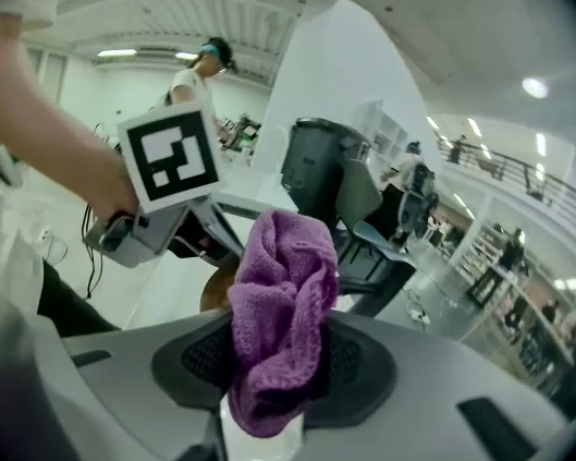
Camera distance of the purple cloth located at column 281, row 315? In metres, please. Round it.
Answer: 0.09
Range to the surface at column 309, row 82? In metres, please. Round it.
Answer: 1.24
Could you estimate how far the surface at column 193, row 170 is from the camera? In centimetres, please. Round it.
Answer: 9
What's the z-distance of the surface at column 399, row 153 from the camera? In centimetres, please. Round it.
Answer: 230
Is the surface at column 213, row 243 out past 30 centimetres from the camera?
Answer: no
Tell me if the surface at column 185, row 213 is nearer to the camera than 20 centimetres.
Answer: yes
